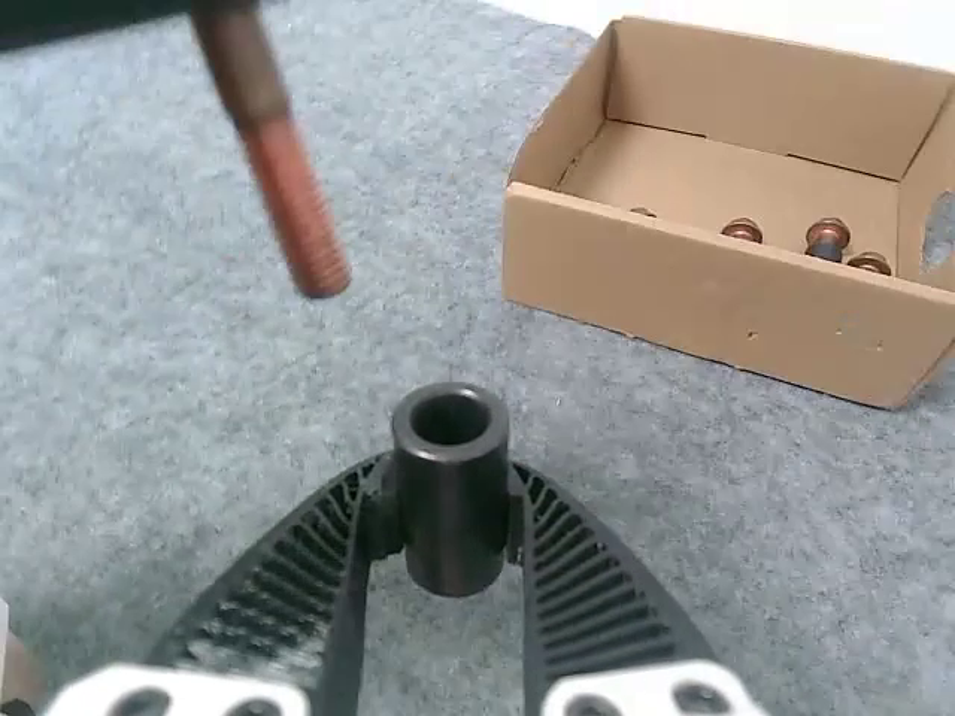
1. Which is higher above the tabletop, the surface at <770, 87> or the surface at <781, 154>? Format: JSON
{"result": "surface at <770, 87>"}
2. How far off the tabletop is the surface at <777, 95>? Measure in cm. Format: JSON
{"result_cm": 3.7}
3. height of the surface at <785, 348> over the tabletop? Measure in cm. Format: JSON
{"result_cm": 2.0}
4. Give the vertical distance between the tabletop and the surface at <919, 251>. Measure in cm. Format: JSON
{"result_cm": 1.9}
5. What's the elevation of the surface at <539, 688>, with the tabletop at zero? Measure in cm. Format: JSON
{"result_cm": 15.6}
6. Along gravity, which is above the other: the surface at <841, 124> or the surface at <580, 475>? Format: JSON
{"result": "surface at <841, 124>"}
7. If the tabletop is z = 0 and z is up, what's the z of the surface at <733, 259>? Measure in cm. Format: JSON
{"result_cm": 5.9}
